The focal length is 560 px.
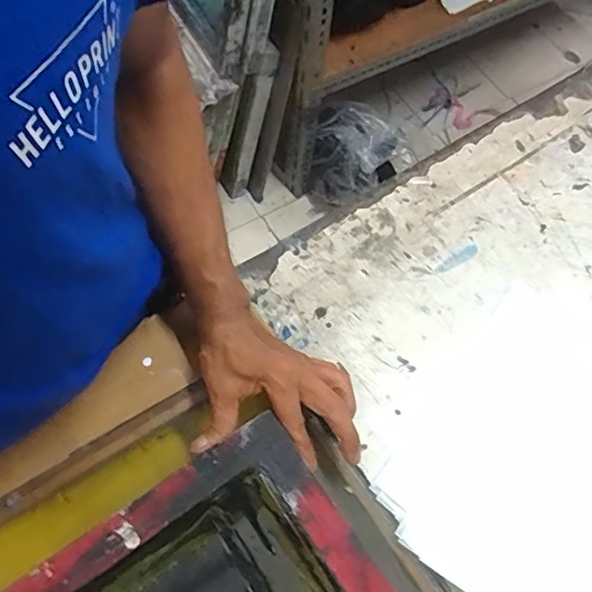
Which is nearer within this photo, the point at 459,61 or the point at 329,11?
the point at 329,11

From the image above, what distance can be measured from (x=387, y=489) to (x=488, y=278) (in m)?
0.237

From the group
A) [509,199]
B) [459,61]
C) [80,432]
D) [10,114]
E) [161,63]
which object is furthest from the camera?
[459,61]

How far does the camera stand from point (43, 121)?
21.2 cm

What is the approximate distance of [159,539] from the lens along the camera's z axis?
0.438 metres

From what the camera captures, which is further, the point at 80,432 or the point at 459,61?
the point at 459,61

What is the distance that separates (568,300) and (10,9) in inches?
21.05

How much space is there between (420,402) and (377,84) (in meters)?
1.403

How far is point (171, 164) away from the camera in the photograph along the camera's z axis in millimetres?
435

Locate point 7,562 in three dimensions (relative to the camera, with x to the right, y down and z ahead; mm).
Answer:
(-237, 219, 457)

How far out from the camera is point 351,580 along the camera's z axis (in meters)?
0.406

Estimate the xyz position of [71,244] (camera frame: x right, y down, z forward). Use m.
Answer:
(-0.111, -0.026, 0.276)

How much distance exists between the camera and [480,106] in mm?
1672

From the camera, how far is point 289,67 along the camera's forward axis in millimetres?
1175

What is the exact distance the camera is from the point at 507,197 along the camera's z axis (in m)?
0.611

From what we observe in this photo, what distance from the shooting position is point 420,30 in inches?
48.88

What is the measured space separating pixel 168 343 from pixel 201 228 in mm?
123

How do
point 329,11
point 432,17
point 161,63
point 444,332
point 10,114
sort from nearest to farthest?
point 10,114
point 161,63
point 444,332
point 329,11
point 432,17

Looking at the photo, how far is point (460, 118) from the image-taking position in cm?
167.6

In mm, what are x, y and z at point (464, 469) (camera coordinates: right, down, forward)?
(148, 153, 490)

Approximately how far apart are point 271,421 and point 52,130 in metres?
0.299

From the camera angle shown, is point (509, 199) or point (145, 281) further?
point (509, 199)

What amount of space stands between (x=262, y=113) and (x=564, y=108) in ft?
2.493
